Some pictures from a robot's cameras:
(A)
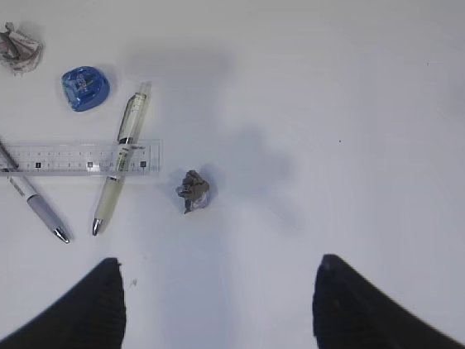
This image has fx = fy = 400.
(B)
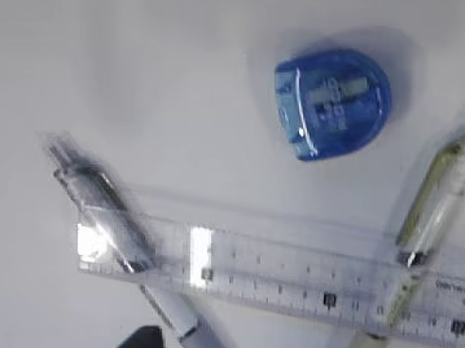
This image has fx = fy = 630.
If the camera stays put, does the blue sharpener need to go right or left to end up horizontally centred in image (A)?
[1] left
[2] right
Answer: 2
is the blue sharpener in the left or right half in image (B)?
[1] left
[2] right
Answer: 2
